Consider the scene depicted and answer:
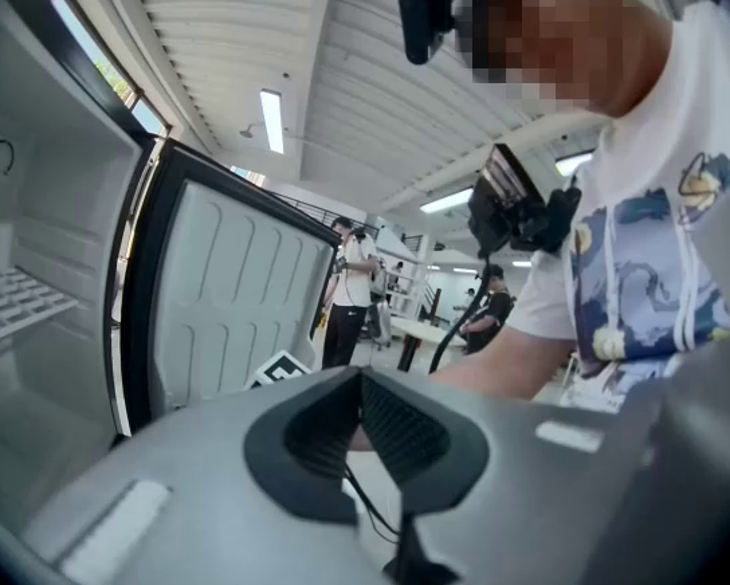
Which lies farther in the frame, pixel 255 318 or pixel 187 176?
pixel 255 318

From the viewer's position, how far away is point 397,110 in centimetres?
148.1

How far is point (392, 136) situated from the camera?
1.884 meters

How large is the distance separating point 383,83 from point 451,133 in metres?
0.841

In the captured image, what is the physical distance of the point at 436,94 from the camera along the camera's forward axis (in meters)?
1.170

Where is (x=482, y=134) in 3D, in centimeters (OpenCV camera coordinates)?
(116.5, -148.8, 145.8)

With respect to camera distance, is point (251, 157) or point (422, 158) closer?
point (422, 158)

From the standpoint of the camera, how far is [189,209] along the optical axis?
0.575ft

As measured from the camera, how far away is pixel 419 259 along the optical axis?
4.011 m

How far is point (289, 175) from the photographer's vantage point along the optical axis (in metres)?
3.294

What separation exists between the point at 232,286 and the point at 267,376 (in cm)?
15.7

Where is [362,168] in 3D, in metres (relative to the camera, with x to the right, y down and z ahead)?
(-0.017, -1.909, 2.759)

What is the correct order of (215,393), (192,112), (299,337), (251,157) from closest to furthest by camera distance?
1. (215,393)
2. (299,337)
3. (192,112)
4. (251,157)

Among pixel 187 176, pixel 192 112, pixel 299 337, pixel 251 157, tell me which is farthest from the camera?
pixel 251 157

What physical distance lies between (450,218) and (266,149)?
3.480 m

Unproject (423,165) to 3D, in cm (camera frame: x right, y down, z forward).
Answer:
(79.0, -165.3, 230.4)

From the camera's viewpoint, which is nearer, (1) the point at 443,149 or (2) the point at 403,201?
(1) the point at 443,149

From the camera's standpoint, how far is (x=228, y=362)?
29.5 cm

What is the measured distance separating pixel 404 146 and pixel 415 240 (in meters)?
2.309

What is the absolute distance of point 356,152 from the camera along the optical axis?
235.6cm

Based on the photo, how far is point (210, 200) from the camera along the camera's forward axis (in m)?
0.201

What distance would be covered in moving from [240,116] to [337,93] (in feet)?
5.209

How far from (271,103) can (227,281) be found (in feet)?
6.681
